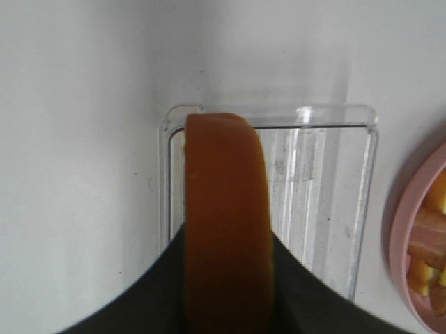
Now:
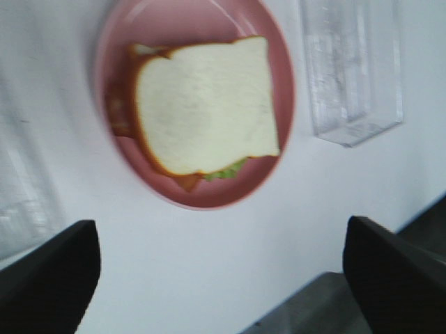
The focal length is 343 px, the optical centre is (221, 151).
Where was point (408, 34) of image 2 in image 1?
out of view
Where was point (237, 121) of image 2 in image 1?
out of view
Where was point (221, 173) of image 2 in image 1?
out of view
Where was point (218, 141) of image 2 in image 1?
out of view
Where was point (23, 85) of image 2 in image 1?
[339, 192]
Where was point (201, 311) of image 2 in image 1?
out of view
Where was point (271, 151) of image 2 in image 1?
out of view
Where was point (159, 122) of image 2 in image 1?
out of view
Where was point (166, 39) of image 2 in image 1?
out of view
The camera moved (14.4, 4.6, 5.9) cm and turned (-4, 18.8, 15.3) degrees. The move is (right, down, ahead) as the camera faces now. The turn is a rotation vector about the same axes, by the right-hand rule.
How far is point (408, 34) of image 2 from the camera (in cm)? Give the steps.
Match in image 1: out of view, so can't triangulate
Depth by eye ≈ 55.5 cm
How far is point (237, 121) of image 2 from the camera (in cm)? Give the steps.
Match in image 1: out of view, so can't triangulate
Depth by eye ≈ 29.8 cm
